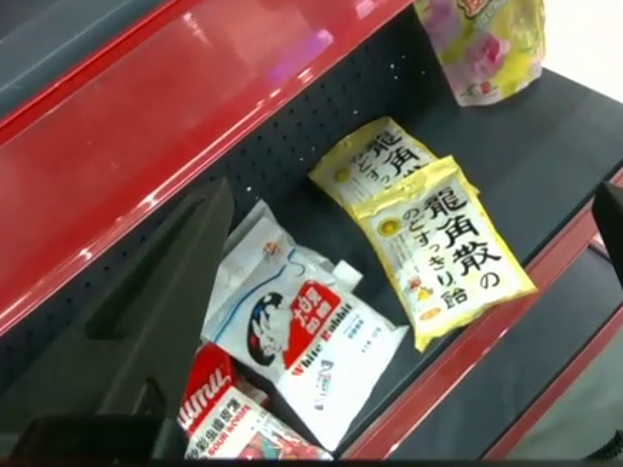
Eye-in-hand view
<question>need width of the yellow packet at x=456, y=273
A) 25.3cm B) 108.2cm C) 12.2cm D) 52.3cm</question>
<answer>C)</answer>
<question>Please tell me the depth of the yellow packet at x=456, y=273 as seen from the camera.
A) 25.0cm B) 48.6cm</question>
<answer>B)</answer>
